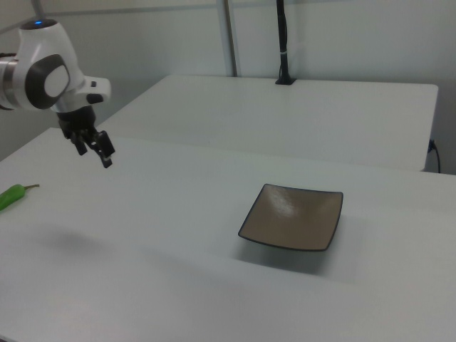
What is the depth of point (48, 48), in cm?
80.0
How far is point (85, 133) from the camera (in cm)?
96.9
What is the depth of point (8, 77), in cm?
76.2
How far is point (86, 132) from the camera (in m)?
0.960
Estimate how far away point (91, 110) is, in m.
0.951
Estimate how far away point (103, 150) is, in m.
0.965
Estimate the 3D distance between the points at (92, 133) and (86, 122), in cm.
3.1
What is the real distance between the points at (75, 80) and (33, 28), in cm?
12.6
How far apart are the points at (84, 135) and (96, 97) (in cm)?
11.3
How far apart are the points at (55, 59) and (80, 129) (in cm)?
18.3
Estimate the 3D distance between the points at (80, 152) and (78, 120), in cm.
15.2
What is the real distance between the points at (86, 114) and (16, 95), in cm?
18.3
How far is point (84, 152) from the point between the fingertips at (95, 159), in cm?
4.4
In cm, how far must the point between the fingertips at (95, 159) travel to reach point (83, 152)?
4.4
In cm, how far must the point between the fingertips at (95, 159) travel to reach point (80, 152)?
4.5
